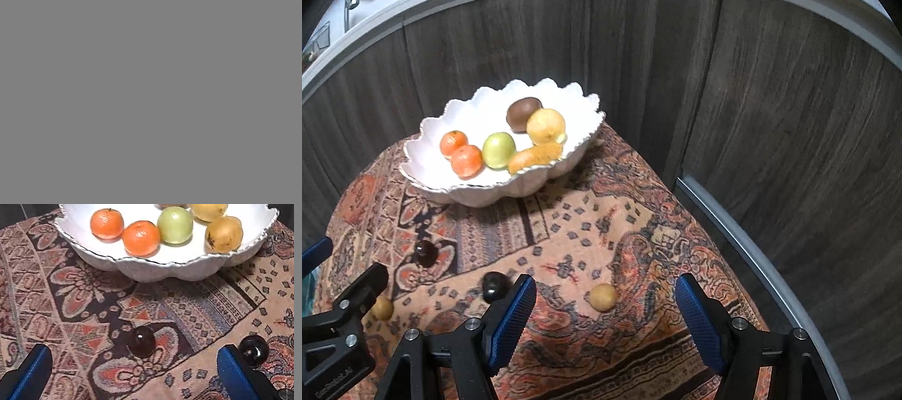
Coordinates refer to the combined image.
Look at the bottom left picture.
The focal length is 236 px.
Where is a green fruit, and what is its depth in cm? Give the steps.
Location: (175, 225)
Edge pixels: (175, 206), (175, 246)
Apparent size = 246 - 206 = 40 px
Real size ≈ 5.0 cm
Depth = focal length × real size / apparent size = 236 × 5.0 / 40 = 29.5 cm
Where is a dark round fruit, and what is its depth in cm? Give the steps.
Location: (141, 342)
Edge pixels: (138, 326), (143, 358)
Apparent size = √((143 - 138)² + (358 - 326)²) = 32 px
Real size ≈ 2.9 cm
Depth = focal length × real size / apparent size = 236 × 2.9 / 32 = 21.4 cm
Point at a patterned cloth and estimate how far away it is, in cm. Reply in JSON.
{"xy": [3, 299], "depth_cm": 27.5}
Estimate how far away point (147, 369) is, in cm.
19.5
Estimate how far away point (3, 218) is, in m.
0.458
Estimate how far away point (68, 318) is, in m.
0.246
